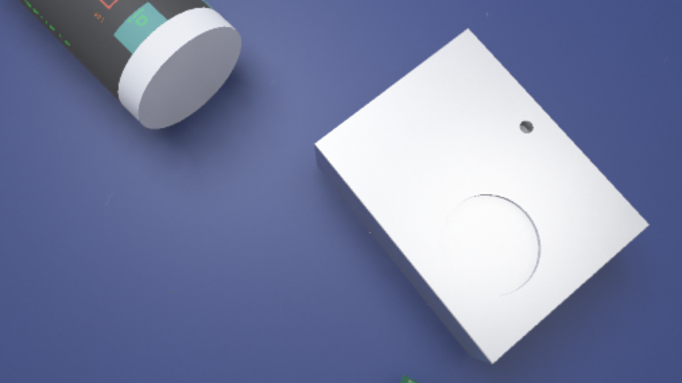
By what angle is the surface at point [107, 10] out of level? 13 degrees.
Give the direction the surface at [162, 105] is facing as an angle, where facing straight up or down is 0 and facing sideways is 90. 90 degrees.
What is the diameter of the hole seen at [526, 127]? 0.7 cm.
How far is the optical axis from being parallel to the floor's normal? 11 degrees.
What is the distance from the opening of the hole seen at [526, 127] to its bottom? 0.8 cm.
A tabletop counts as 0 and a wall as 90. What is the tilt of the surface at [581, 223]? 0 degrees.
